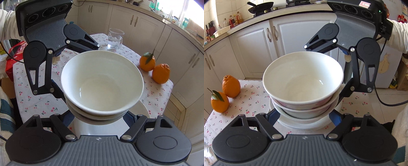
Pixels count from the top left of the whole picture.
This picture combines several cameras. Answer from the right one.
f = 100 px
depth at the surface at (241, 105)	0.272 m
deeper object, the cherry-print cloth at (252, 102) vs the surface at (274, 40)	The surface at (274, 40)
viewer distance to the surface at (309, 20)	0.633 m
